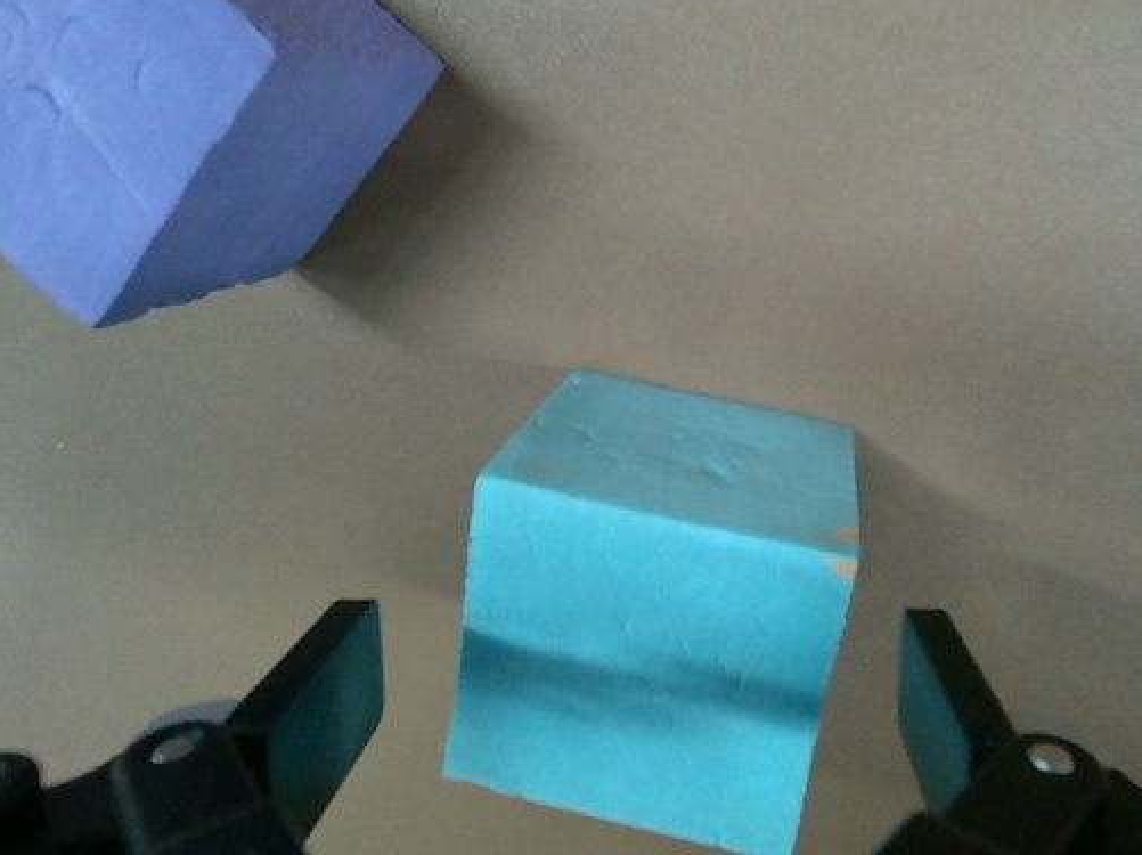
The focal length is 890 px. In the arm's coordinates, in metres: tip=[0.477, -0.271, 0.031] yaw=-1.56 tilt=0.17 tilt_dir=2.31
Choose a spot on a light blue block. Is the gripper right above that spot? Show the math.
Light blue block: at (657, 650)
Going straight down, the gripper lands at: (642, 651)
Offset right in the image ≈ 0.007 m
Offset up in the image ≈ 0.015 m
Image right, in the arm's axes = (cos(yaw), sin(yaw)) = (cos(-1.56), sin(-1.56)) = (0.011, -1.000)
Image up, in the arm's axes = (-sin(yaw), cos(yaw)) = (1.000, 0.011)
Move = offset right × image right + offset up × image up = 0.007 × (0.011, -1.000) + 0.015 × (1.000, 0.011) = (0.015, -0.007) m
Goal = tip + move = (0.477, -0.271) + (0.015, -0.007) = (0.492, -0.278) m
Distance to move = √(0.015² + (-0.007)²) = 0.017 m
Lined up (within 0.02 m)? 0.017 < 0.02, so yes
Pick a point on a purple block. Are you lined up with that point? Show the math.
Purple block: at (121, 106)
Going straight down, the gripper lands at: (642, 651)
Offset right in the image ≈ -0.071 m
Offset up in the image ≈ 0.100 m
Image right, in the arm's axes = (cos(yaw), sin(yaw)) = (cos(-1.56), sin(-1.56)) = (0.011, -1.000)
Image up, in the arm's axes = (-sin(yaw), cos(yaw)) = (1.000, 0.011)
Move = offset right × image right + offset up × image up = -0.071 × (0.011, -1.000) + 0.100 × (1.000, 0.011) = (0.099, 0.072) m
Goal = tip + move = (0.477, -0.271) + (0.099, 0.072) = (0.576, -0.199) m
Distance to move = √(0.099² + 0.072²) = 0.122 m
Lined up (within 0.02 m)? 0.122 ≥ 0.02, so no
